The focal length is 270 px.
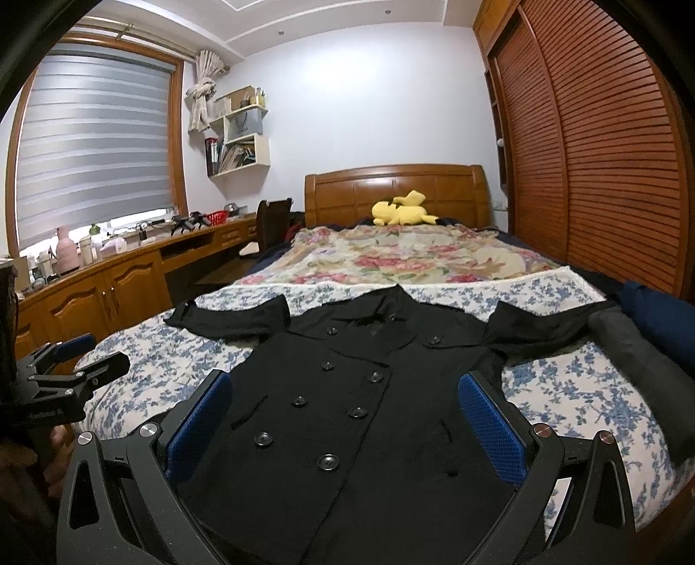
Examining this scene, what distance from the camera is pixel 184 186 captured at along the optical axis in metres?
1.725

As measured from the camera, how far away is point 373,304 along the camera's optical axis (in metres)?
0.613

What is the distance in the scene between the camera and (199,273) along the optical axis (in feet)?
5.107

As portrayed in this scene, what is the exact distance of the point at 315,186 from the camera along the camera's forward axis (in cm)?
197.8

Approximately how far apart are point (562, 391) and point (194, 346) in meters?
0.684

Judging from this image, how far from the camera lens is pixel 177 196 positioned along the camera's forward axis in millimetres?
1670

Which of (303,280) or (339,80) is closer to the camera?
(303,280)

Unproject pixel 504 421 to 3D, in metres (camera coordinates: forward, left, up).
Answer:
(0.069, -0.053, -0.042)

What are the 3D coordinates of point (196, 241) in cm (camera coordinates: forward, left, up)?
(150.3, 90.9, 32.0)

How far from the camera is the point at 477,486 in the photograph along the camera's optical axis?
0.166 metres

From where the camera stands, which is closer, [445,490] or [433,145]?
[445,490]

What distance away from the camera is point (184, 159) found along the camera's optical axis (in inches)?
65.45

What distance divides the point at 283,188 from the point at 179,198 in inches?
33.89

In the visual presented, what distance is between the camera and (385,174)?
1834mm

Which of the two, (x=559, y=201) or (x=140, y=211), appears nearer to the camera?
(x=559, y=201)

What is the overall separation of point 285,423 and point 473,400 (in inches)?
10.15

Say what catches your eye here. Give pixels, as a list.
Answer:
- flowered blanket [403,255]

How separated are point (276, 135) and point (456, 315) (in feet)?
6.859
